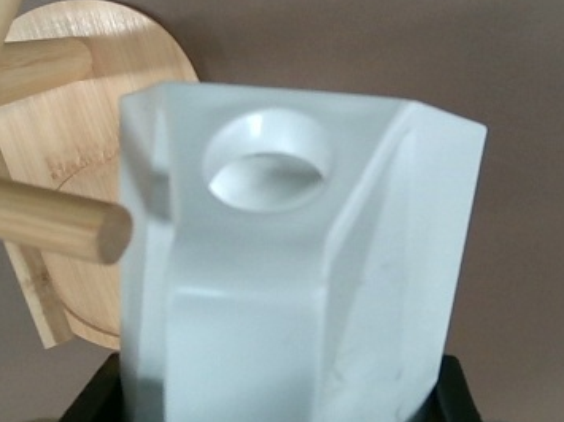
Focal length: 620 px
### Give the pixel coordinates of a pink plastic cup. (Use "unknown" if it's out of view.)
unknown

